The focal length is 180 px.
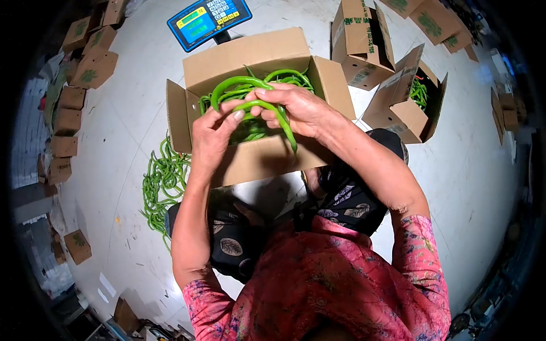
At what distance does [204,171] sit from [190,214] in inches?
3.12

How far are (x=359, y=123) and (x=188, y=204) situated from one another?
739 millimetres

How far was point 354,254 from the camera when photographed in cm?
29.4

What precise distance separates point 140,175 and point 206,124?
79.9cm

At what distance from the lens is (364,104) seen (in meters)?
0.694

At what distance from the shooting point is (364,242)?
0.387m

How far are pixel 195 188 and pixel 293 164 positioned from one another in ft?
0.776

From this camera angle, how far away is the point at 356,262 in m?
0.275

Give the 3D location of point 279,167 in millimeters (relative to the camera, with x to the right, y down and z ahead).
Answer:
(2, -12, 417)

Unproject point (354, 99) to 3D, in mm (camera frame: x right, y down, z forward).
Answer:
(357, -342, 715)

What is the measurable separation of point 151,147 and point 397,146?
3.233ft

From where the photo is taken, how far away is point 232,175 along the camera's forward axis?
42.8 cm

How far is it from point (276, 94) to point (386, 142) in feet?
0.734

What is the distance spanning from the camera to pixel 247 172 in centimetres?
42.6

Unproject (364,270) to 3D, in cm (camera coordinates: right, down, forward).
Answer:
(15.3, 17.4, 24.6)

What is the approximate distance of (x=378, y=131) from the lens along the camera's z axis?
305mm

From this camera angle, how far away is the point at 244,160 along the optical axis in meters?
0.411

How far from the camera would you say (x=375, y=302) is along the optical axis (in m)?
0.159
